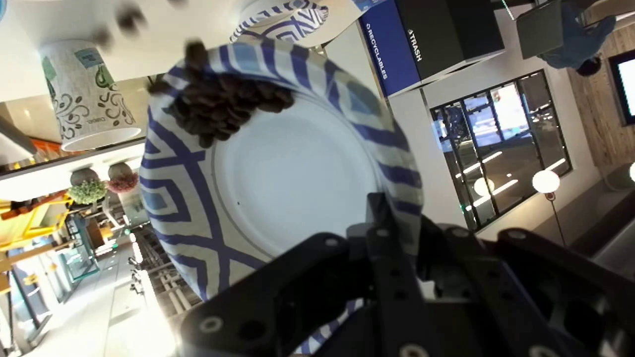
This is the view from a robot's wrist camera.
Is the plate at [292, 173] nearer to the camera than the surface at [488, 154], or the other way round?
The plate at [292, 173]

Which is at a greater distance from the camera, the surface at [140, 21] or the surface at [26, 225]?
The surface at [26, 225]

How far from the camera would you say the surface at [309, 15] is? Roughly is fine. Say it as you would aloud.
Fifty-three centimetres

Find the depth of the surface at [497, 323]. Roughly is fine. Say it as you would aloud.
Eight centimetres

please estimate depth for the surface at [586, 111]
Roughly is fine. Say it as you would aloud.
Four hundred seventy-four centimetres

